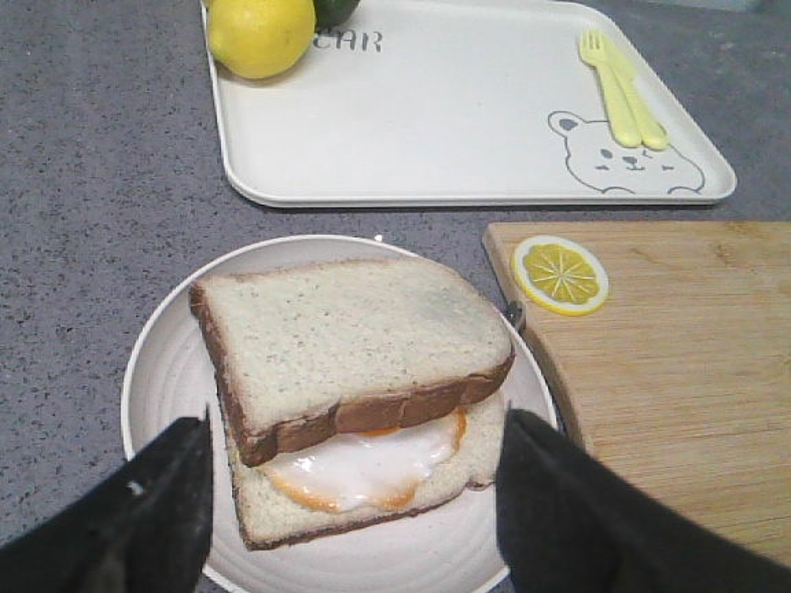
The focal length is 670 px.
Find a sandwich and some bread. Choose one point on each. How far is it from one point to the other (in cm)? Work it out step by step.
Sandwich: at (361, 369), depth ~ 28.8 cm
Bread: at (368, 343), depth ~ 30.3 cm
Difference across the image ~ 1.1 cm
Depth difference = 30.3 - 28.8 = 1.5 cm
Straight-line distance = sqrt(difference across the image**2 + depth difference**2) = sqrt(1.1**2 + 1.5**2) = 1.9 cm
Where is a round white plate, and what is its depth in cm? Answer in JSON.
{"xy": [401, 573], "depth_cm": 28.4}
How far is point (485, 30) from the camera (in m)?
0.60
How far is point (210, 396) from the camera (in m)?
0.32
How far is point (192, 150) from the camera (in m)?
0.43
